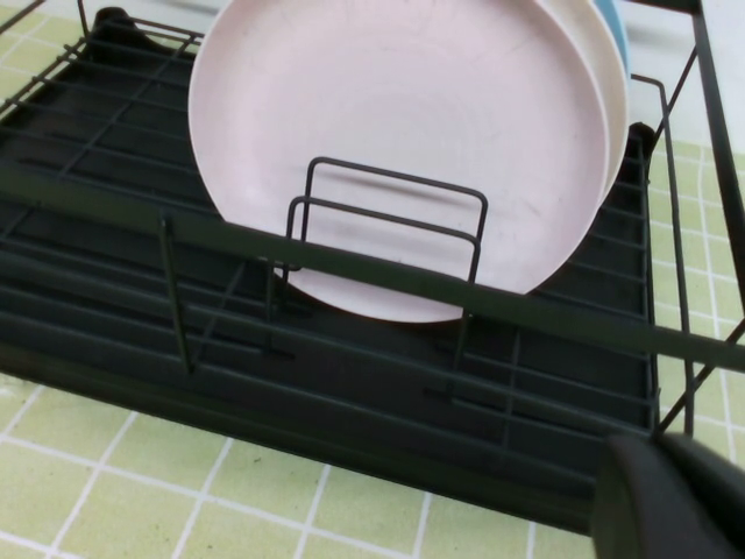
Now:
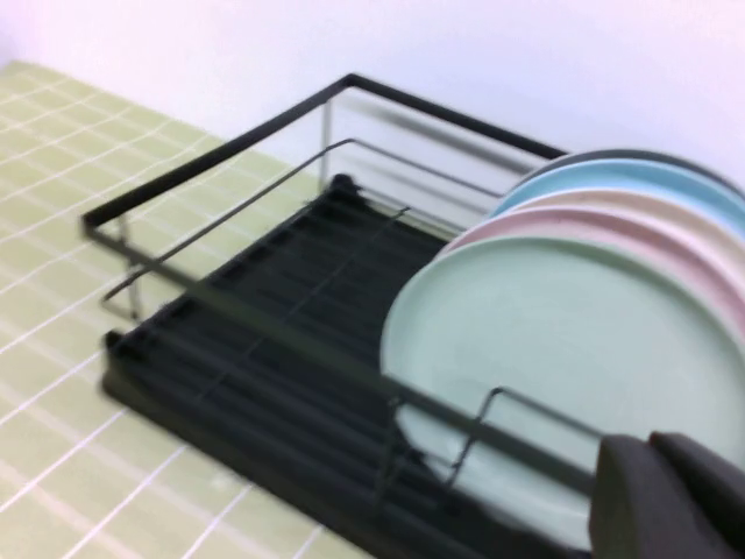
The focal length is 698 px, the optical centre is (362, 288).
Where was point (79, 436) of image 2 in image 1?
out of view
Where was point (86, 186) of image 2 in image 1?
out of view
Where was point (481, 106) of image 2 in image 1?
out of view
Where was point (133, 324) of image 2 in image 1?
out of view
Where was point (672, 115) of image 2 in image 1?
out of view
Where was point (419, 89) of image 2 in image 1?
out of view
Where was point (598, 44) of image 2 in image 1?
out of view
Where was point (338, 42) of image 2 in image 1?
out of view
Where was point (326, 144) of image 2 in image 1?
out of view
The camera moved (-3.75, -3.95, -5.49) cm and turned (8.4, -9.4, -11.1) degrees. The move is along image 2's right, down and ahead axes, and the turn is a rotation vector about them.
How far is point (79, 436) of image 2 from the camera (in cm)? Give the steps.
Match in image 1: out of view, so can't triangulate
Depth by eye: about 40.2 cm
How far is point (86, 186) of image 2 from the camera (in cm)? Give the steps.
Match in image 1: out of view, so can't triangulate
Depth by eye: about 56.5 cm
